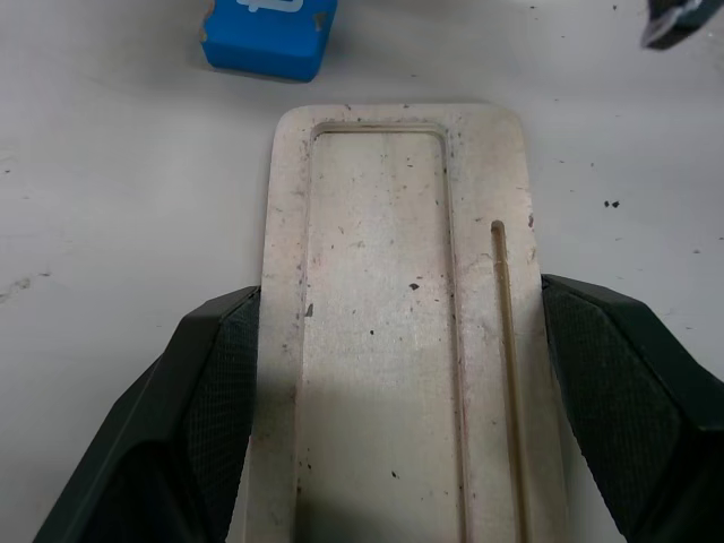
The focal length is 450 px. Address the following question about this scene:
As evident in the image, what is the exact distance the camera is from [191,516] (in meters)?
0.063

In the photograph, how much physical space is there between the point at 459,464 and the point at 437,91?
87mm

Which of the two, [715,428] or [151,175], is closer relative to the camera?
[715,428]

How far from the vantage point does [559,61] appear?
4.58 inches

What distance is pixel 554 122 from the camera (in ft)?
0.361

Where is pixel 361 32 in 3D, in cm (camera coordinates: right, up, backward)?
(0.0, 6.3, -11.8)

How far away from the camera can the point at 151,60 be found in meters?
0.114

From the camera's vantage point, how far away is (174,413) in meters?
0.060

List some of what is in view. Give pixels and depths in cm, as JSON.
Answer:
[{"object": "pale wooden tray", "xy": [385, 341], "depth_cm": 9.5}]

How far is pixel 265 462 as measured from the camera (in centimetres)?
8.5

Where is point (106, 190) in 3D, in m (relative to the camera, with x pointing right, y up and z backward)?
(-0.060, 0.019, -0.105)

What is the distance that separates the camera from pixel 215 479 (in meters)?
0.067

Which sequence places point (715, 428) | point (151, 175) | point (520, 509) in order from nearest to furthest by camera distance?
point (715, 428), point (520, 509), point (151, 175)

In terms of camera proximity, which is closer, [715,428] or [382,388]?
[715,428]

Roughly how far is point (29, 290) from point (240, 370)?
0.056 metres

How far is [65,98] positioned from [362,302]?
3.59 inches

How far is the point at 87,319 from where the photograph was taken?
96 millimetres
